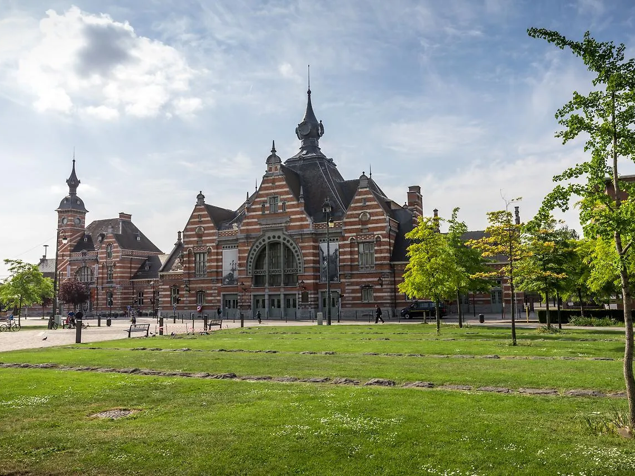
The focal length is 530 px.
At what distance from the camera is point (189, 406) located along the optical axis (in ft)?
35.1

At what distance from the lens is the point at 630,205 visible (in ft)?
28.3

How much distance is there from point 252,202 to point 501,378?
5109cm

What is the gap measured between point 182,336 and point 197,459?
24582 mm

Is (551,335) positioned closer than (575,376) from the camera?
No

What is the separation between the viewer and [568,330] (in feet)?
101

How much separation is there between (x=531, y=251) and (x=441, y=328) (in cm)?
957

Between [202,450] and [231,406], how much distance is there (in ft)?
8.94

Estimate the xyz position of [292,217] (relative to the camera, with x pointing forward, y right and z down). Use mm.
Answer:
(59767, -2820, -2312)

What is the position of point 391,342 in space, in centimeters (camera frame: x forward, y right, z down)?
(2375, 331, 469)

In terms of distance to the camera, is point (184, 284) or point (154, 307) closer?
point (184, 284)

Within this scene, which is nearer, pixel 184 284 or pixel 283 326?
pixel 283 326

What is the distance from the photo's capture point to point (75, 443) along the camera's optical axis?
27.1 ft

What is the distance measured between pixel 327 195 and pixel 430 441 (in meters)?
53.7

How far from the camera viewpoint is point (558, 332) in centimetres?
2857

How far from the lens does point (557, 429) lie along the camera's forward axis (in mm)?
8493

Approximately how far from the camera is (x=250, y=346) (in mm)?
23235

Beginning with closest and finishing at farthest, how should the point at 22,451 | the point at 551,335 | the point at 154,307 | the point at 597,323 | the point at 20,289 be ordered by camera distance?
1. the point at 22,451
2. the point at 551,335
3. the point at 597,323
4. the point at 20,289
5. the point at 154,307

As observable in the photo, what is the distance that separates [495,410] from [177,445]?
5.65 m

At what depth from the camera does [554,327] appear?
32.2 m

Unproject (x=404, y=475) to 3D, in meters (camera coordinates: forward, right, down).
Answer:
(6.83, 1.11, 3.04)

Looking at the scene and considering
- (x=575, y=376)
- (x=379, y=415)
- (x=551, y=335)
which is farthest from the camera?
(x=551, y=335)

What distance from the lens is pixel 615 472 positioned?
6.76 meters
